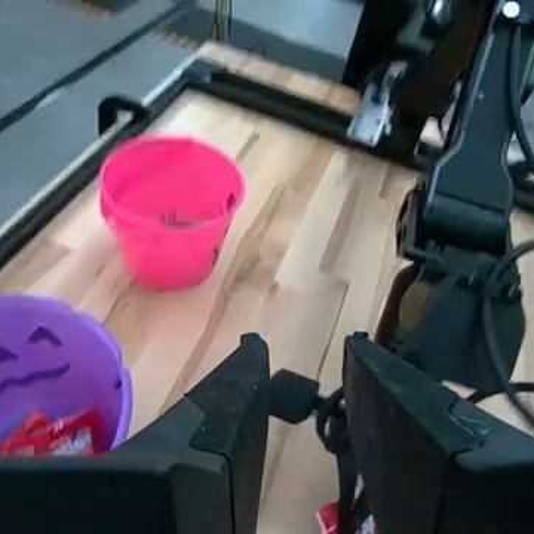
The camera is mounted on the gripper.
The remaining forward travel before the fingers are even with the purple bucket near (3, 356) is 9.4 inches.
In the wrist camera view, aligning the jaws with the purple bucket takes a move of 8.6 inches left and 5.5 inches down.
